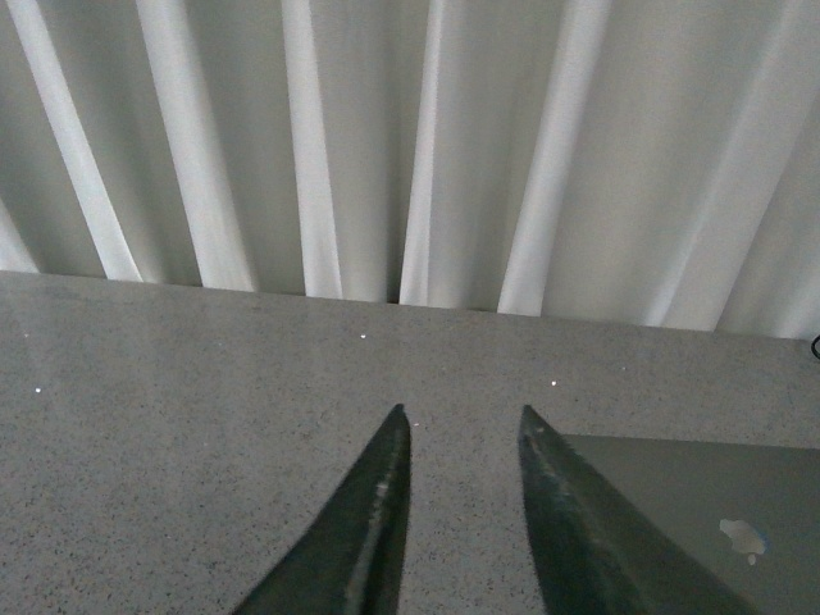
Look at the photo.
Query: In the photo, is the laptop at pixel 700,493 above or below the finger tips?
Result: Below.
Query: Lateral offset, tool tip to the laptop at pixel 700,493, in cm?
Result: 23.3 cm to the right.
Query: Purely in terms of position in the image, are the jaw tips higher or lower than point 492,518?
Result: Higher.
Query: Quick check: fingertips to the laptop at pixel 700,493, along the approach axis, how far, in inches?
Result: 8.4 in.
